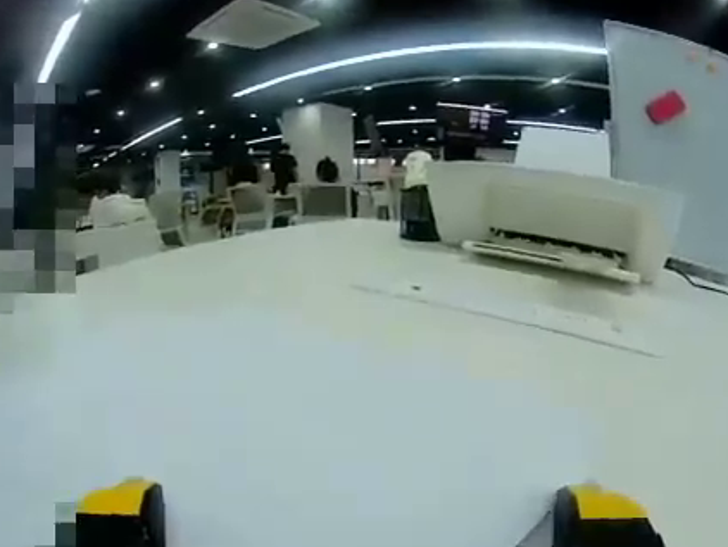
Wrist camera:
Q: Please estimate how far the desk at x=513, y=377 lies from the point at x=169, y=54. Round it.
A: 15 feet
Q: Please estimate how far the point at x=268, y=527 lies from the white printer at x=556, y=223. Round it.
A: 2 feet
Q: Please estimate how far the point at x=207, y=49 lies from the point at x=356, y=333. Round it.
A: 14 feet
Q: Please estimate how far the point at x=490, y=85 lies from the point at x=404, y=59. Round it.
A: 4 feet
Q: In this picture, how far from the camera is the point at x=511, y=106? Round it.
A: 16 feet
Q: Compute the depth of the point at x=169, y=54 in camera coordinates. Round it.
A: 10 feet
